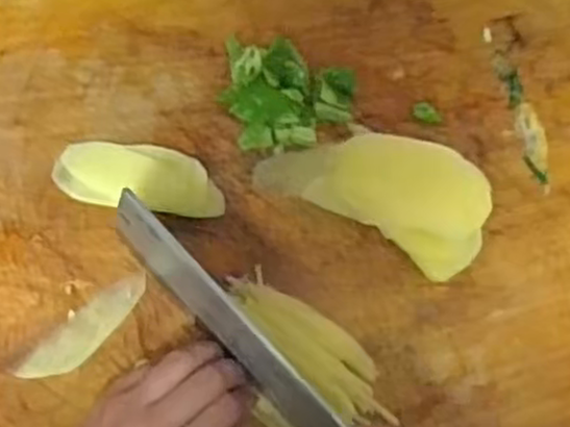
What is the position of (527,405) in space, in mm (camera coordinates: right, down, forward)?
(156, 124, 498)

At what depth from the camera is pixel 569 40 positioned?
1.782 ft

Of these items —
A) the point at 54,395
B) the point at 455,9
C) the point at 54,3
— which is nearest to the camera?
the point at 54,395

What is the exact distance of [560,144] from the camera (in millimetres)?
530

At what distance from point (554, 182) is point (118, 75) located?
0.296 metres

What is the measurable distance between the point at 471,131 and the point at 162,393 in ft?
0.882

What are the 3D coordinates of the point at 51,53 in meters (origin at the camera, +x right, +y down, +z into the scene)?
(-0.144, -0.098, 0.473)

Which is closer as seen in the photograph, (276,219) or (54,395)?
(54,395)

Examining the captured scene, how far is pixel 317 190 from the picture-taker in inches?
18.68

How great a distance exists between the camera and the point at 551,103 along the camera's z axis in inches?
21.05

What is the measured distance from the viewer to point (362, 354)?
0.477 m

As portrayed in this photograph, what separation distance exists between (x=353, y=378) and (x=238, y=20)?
23.7 centimetres

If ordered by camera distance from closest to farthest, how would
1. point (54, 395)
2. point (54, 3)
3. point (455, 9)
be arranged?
1. point (54, 395)
2. point (54, 3)
3. point (455, 9)

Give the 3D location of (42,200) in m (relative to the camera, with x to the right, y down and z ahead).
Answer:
(-0.145, -0.008, 0.455)

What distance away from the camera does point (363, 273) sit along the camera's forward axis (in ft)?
1.603

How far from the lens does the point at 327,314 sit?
0.479 m

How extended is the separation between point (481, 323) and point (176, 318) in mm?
196

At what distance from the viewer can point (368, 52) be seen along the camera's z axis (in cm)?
51.6

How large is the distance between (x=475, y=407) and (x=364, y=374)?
0.078 m

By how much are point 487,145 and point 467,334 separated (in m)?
0.126

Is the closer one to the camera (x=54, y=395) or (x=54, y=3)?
(x=54, y=395)

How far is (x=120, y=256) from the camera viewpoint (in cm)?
45.7
